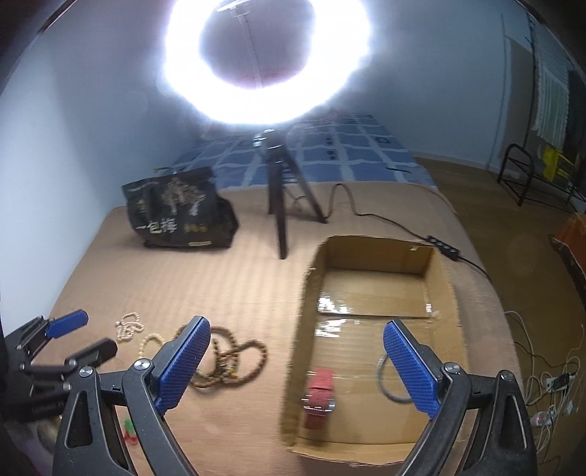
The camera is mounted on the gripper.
Input: Which one's nearer, the point at (188,209) or the point at (355,305)? Tell me briefly.
Output: Closer: the point at (355,305)
Input: Which of the point at (440,401) and the point at (302,196) is at the greater distance from the camera? Tell me briefly.
Output: Looks like the point at (302,196).
Input: What is the direct line distance between the point at (308,282) and the point at (440,401) (m)? Tell me briefly.
Output: Close to 0.211 m.
Input: What's the camera depth reading for the point at (419,124) (m)? Tell me briefly.
Output: 1.244 m, roughly.
Input: What is the direct line distance between the point at (355,305) and the point at (188,209) (m)? Answer in a sentence.
Output: It comes to 0.316 m.
Input: Which one's nearer, the point at (308,282) or the point at (238,141)? Answer in a sentence.
Output: The point at (308,282) is nearer.
Input: Report the point-to-point distance between the point at (238,141) and the point at (419,124). Give it in m. Answer in a sentence.
Output: That's roughly 1.280 m.
